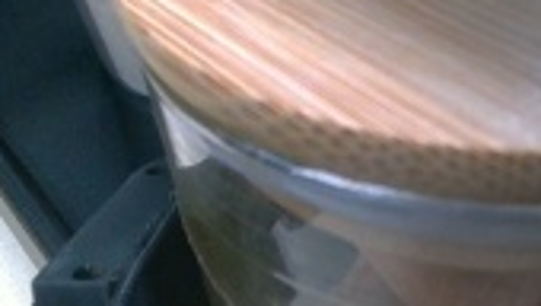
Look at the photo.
Compare the depth of the point at (97,237) and the point at (77,157); which is closer to the camera?
Should be the point at (97,237).

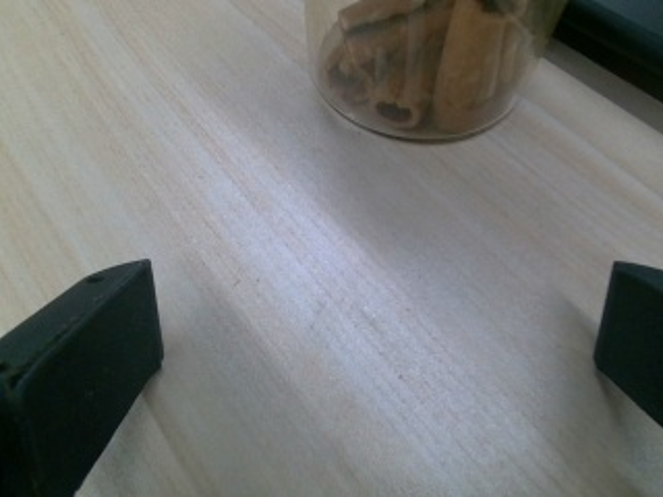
Compare the depth of the point at (175,319) and the point at (494,152); which is closer to the camera?
Should be the point at (175,319).

